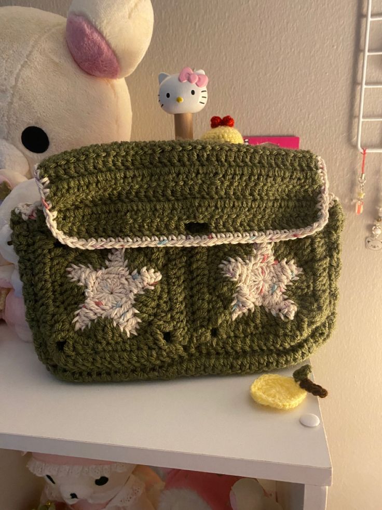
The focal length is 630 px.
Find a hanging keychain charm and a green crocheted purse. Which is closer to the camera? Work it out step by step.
Hanging keychain charm: pixel (361, 186), depth ≈ 62.2 cm
Green crocheted purse: pixel (178, 260), depth ≈ 49.0 cm
Depths: 49.0 < 62.2
Closer to the camera: green crocheted purse
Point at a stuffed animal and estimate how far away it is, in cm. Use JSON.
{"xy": [96, 483], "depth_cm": 56.0}
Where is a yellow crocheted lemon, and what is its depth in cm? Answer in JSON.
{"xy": [277, 391], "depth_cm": 46.9}
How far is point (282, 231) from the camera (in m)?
0.483
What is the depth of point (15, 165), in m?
0.559
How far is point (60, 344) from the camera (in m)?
0.489
